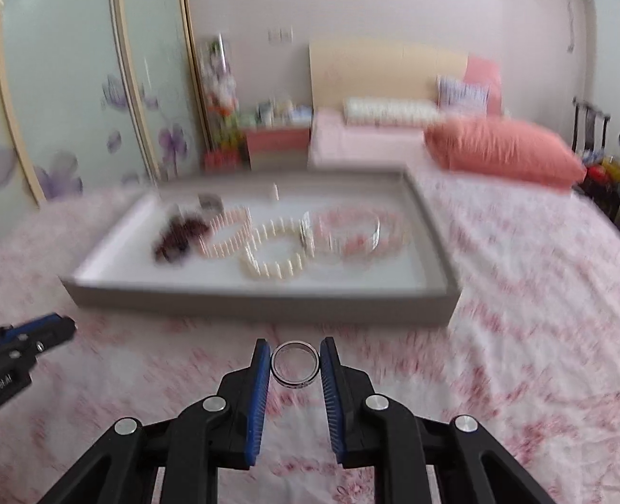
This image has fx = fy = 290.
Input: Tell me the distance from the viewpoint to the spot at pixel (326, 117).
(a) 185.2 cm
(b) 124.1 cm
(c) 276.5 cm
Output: a
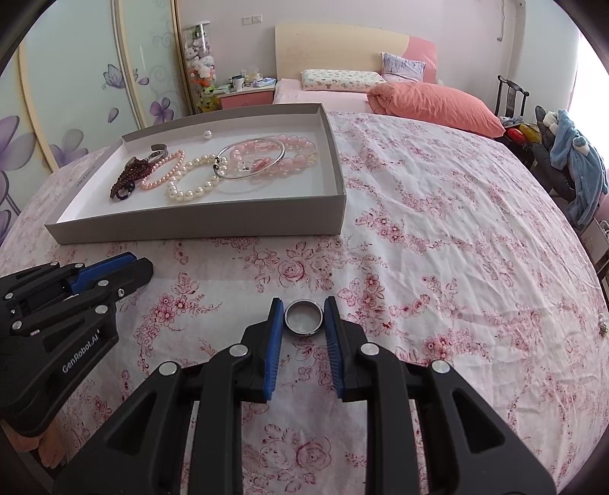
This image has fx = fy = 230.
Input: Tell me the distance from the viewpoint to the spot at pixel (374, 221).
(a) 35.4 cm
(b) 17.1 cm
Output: b
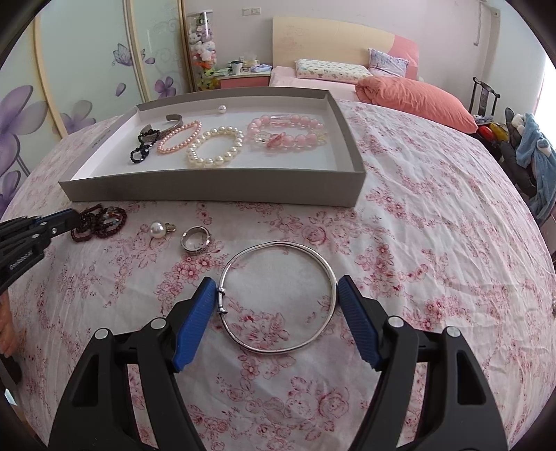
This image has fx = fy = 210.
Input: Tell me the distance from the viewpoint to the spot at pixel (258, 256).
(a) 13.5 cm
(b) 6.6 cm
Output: a
